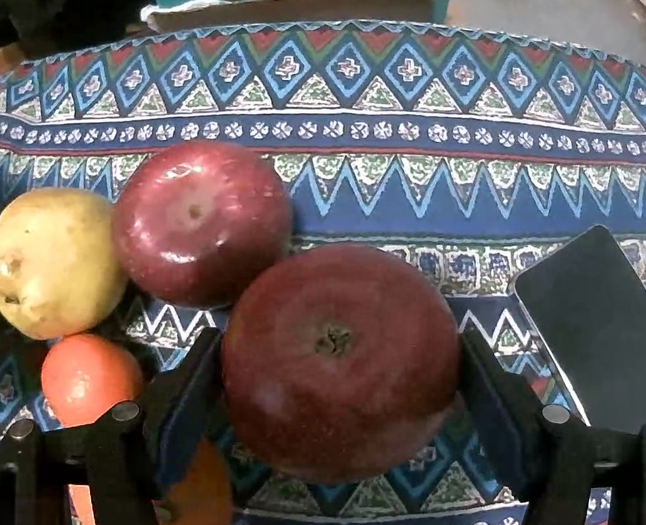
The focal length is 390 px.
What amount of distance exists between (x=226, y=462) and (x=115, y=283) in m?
0.090

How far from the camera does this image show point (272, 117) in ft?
0.686

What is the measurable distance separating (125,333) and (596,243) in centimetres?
25.0

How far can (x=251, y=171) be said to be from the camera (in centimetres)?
14.0

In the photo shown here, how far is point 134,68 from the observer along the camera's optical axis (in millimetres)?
218

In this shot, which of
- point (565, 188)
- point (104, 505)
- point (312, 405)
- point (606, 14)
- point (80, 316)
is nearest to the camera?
point (104, 505)

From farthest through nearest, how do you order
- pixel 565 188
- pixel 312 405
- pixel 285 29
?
1. pixel 285 29
2. pixel 565 188
3. pixel 312 405

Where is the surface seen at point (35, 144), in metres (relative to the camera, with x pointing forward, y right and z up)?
(0.208, -0.204, 0.079)

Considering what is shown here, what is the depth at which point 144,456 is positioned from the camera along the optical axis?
0.068 meters

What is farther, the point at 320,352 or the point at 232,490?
the point at 232,490

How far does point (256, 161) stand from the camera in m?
0.147

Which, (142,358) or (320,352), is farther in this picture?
(142,358)

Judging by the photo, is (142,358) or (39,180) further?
(39,180)

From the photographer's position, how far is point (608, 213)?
182 mm

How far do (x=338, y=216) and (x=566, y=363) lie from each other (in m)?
0.134

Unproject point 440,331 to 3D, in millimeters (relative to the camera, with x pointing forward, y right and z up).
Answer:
(97, 31, -19)

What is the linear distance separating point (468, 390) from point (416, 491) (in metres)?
0.077

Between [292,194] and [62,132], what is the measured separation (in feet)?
0.571

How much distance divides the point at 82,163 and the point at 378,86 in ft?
0.626

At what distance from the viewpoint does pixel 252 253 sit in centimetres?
13.5

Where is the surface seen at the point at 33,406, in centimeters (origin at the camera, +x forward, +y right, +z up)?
(15.4, -15.6, -8.0)

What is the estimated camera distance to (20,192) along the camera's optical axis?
0.641ft

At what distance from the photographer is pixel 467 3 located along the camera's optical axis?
863 millimetres
